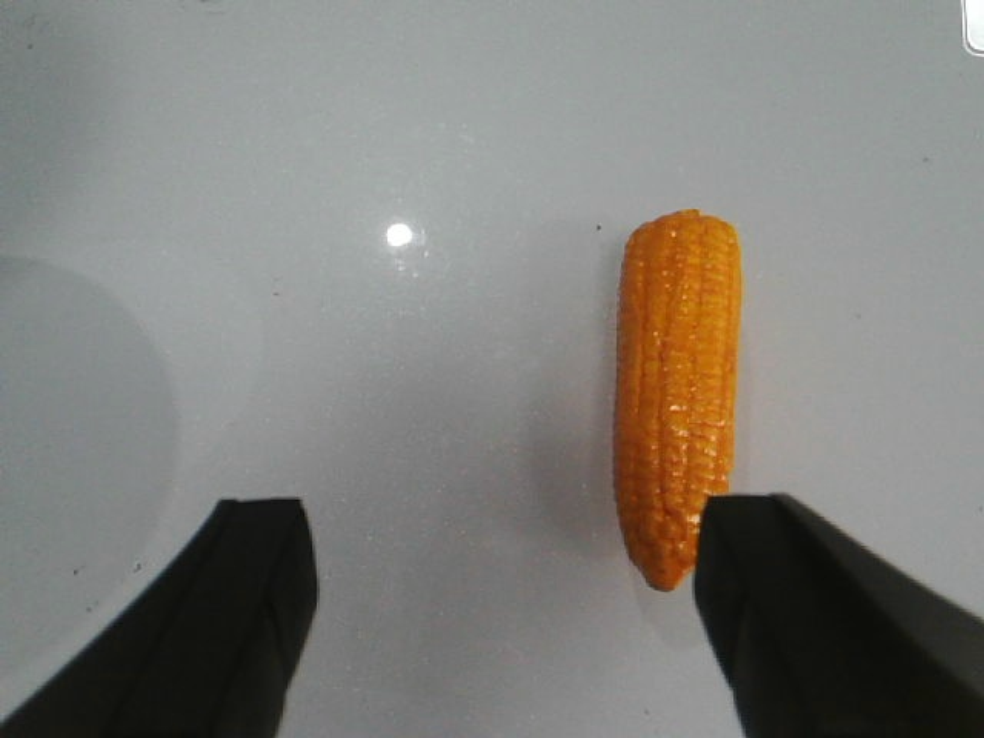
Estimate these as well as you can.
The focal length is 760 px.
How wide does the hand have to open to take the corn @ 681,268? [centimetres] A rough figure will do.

4 centimetres

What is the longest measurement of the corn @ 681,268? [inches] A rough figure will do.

5 inches

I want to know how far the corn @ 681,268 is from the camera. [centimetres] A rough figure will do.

27 centimetres

